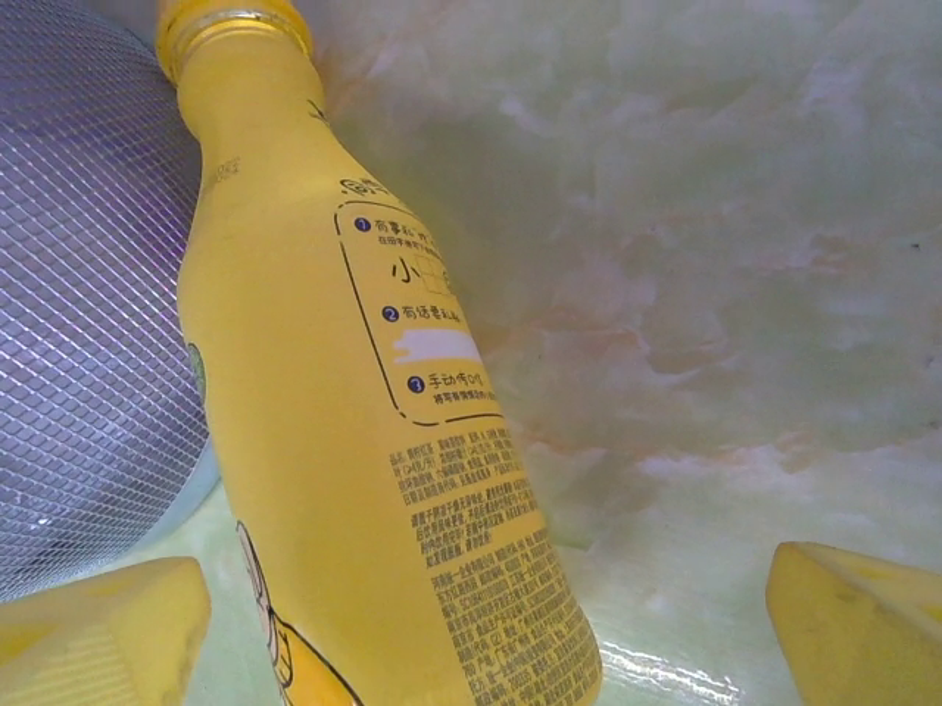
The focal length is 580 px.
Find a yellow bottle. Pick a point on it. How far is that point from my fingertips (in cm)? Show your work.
Where the fingertips would meet: pixel (485, 578), depth: about 9.3 cm
Yellow bottle: pixel (409, 584), depth: about 9.7 cm
Forward = object depth - fingertip depth = 9.7 - 9.3 = 0.4 cm
Right of the fingertips: about -1.3 cm
Down from the fingertips: about 0.3 cm
Total distance = sqrt(forward^2 + right^2 + down^2) = sqrt(0.4^2 + (-1.3)^2 + 0.3^2) = 1.4 cm
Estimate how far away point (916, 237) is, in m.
0.132
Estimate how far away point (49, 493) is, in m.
0.153
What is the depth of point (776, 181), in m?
0.142
